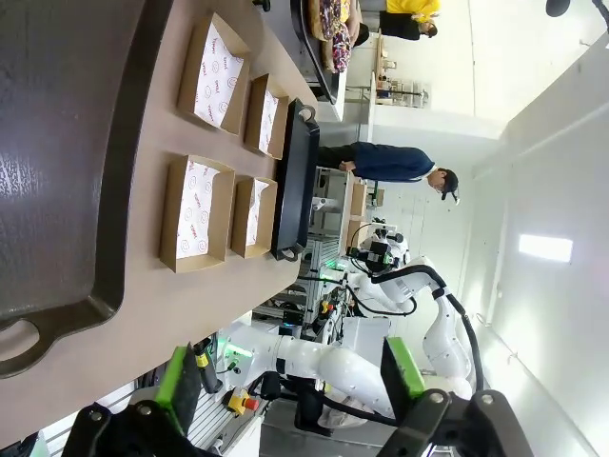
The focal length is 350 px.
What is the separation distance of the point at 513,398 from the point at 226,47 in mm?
3412

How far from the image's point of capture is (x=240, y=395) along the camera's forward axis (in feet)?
3.35

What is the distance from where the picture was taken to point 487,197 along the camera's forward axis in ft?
13.63

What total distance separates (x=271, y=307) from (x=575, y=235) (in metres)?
2.47

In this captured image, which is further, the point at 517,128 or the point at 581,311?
the point at 517,128

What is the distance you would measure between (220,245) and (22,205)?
1.085 feet

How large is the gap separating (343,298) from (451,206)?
2.43 metres

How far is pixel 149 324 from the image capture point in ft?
1.31

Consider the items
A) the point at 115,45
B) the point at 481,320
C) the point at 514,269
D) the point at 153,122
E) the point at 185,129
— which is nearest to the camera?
the point at 115,45

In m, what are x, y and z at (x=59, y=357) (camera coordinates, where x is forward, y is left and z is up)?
(0.255, 0.224, -0.114)

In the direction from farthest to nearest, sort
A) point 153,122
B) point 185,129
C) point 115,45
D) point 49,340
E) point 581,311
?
point 581,311 > point 185,129 > point 153,122 > point 115,45 > point 49,340

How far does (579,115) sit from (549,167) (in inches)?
26.75

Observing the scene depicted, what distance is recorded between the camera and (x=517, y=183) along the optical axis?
323.8 centimetres

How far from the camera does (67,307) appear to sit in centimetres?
26.6

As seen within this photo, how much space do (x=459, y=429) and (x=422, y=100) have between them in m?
4.65

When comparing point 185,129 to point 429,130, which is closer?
point 185,129

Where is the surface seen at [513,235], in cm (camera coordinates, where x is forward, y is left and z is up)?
(323.9, -232.5, -0.1)

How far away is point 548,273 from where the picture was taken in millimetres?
2391

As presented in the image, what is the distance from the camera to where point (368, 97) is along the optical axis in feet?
13.37

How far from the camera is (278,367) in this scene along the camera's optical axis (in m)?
0.95

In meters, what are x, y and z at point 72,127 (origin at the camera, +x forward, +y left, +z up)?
(0.251, 0.200, 0.096)

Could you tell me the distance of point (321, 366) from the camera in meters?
0.91
